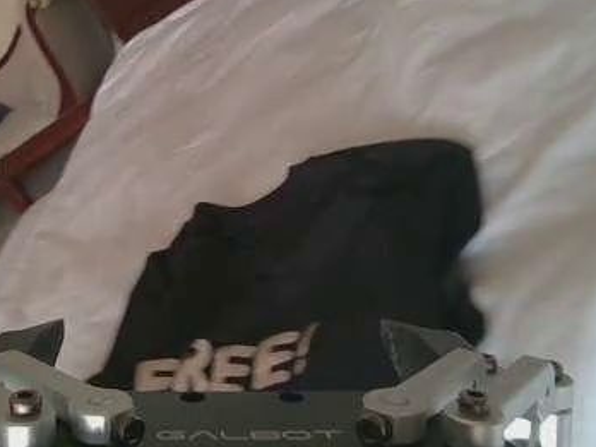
(1) Under 100 centimetres from the camera, pixel (271, 238)?
Solution: yes
(2) Is pixel (172, 5) or pixel (574, 156) the nearer one?
Solution: pixel (574, 156)
(3) What depth would a depth sensor at the camera report for pixel (84, 257)? A rough figure will do.
Solution: 85 centimetres
(4) Estimate the camera's range to pixel (403, 214). A rough figure will do.
Solution: 54 centimetres
(5) Is distance camera to pixel (221, 96) smaller than 250 centimetres?
Solution: yes
(6) Tell me if pixel (398, 38) is nearer to the camera than 30 centimetres.
Solution: no
(7) I'm wondering how far pixel (574, 156) is from pixel (271, 238). A rough figure will do.
Solution: 26 centimetres
